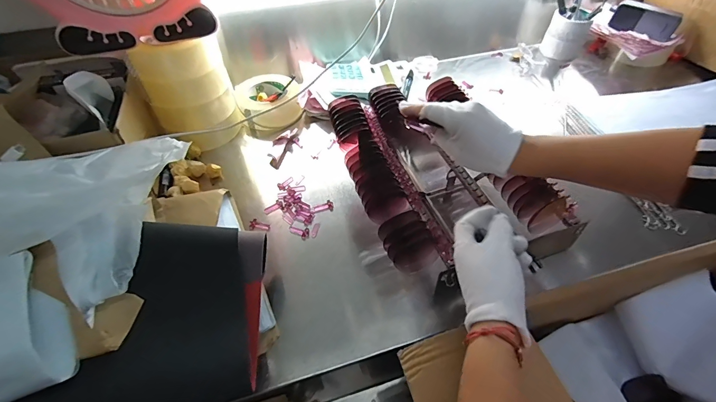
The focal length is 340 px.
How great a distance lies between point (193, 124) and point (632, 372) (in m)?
0.774

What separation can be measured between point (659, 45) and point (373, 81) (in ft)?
2.125

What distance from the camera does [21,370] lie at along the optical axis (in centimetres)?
27.5

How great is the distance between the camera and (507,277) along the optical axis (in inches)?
11.84

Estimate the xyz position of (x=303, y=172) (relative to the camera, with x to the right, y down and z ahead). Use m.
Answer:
(-0.093, -0.048, 0.586)

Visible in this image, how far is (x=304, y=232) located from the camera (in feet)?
1.652

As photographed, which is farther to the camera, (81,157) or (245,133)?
(245,133)

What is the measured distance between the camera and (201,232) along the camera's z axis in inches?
16.03

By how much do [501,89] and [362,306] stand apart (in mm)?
572

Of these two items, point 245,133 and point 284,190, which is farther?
point 245,133

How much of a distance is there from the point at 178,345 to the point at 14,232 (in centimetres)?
18.0

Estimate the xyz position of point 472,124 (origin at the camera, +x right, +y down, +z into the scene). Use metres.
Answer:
(0.122, -0.081, 0.364)

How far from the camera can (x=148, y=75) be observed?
519mm

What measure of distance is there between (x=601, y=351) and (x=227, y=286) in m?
0.526

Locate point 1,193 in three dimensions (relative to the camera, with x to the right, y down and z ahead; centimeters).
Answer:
(-34.0, -0.7, 32.9)

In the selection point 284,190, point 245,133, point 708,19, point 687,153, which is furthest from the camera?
point 708,19

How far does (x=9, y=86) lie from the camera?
56.2cm

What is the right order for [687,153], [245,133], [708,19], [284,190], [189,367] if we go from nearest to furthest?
[687,153]
[189,367]
[284,190]
[245,133]
[708,19]

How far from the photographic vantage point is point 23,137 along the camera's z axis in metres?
0.409

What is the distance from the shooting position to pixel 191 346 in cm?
36.1

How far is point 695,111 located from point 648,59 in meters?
0.199

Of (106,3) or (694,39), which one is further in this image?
(694,39)

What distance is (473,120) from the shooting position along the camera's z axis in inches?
14.29
